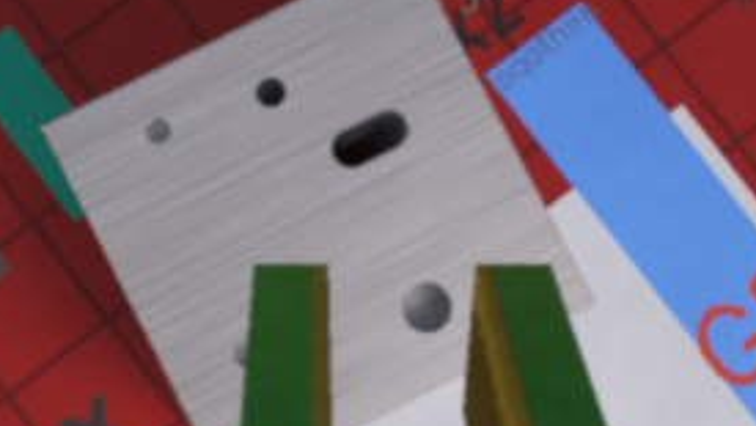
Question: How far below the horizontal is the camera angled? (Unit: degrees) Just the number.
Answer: 83

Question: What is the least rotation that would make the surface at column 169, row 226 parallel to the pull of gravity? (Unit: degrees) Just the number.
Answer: 90

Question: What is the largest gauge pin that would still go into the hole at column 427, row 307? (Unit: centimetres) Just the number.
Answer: 1

